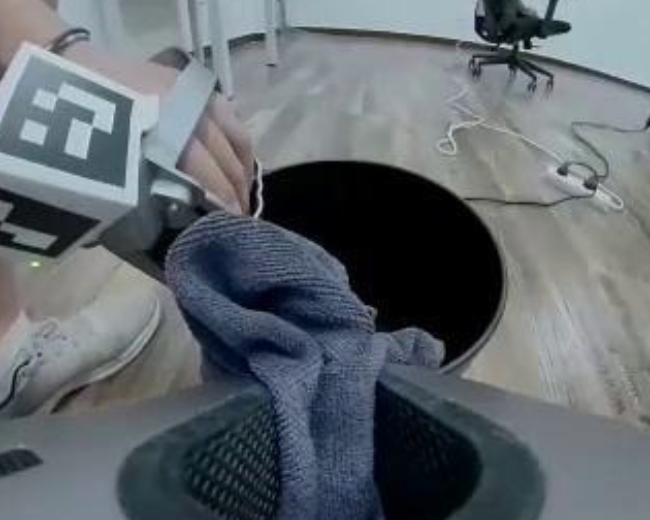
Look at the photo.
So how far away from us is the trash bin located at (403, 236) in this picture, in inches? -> 11.8 in.
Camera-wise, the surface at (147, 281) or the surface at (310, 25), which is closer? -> The surface at (147, 281).
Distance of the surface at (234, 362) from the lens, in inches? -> 4.0 in.
